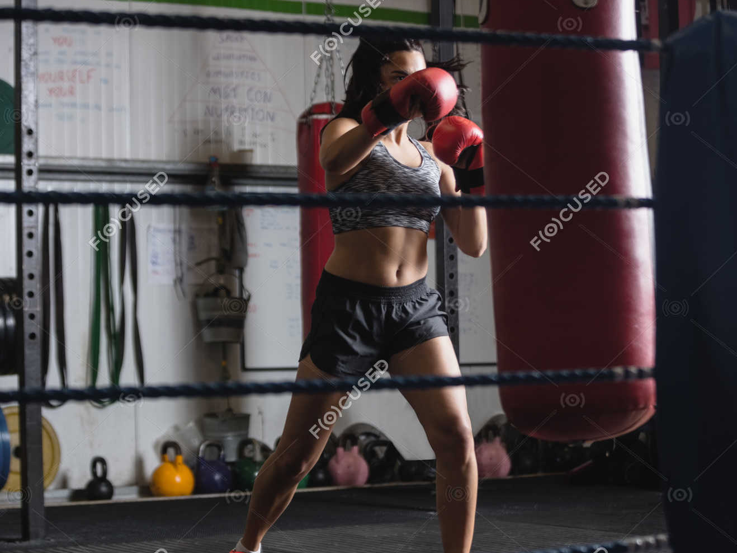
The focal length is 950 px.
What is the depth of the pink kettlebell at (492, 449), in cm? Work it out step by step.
Opposite edges: (488, 425), (496, 479)
True span ≈ 33.2 cm
Apparent span = √((496 - 488)² + (479 - 425)²) = 55 px
Depth = focal length × true span / apparent span = 950 × 33.2 / 55 = 573.5 cm
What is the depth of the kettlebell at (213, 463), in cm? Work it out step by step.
Opposite edges: (213, 441), (213, 493)
True span ≈ 29.8 cm
Apparent span = 493 - 441 = 52 px
Depth = focal length × true span / apparent span = 950 × 29.8 / 52 = 544.4 cm
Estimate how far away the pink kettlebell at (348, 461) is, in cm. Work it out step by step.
Opposite edges: (348, 435), (348, 487)
True span ≈ 30.2 cm
Apparent span = 487 - 435 = 52 px
Depth = focal length × true span / apparent span = 950 × 30.2 / 52 = 551.7 cm
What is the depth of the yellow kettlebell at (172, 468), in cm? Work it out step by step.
Opposite edges: (172, 440), (172, 496)
True span ≈ 31.2 cm
Apparent span = 496 - 440 = 56 px
Depth = focal length × true span / apparent span = 950 × 31.2 / 56 = 529.3 cm
